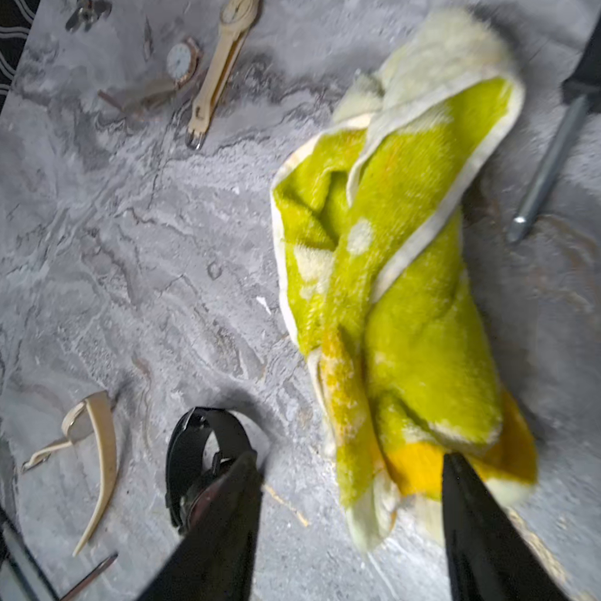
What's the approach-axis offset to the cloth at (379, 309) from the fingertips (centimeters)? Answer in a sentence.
Counting only the direction the gripper points, the cloth at (379, 309) is ahead of the jaw tips by 8 centimetres.

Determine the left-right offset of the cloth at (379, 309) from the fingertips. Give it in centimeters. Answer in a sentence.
The sideways correction needed to align the end effector with the cloth at (379, 309) is 1 centimetre to the right.

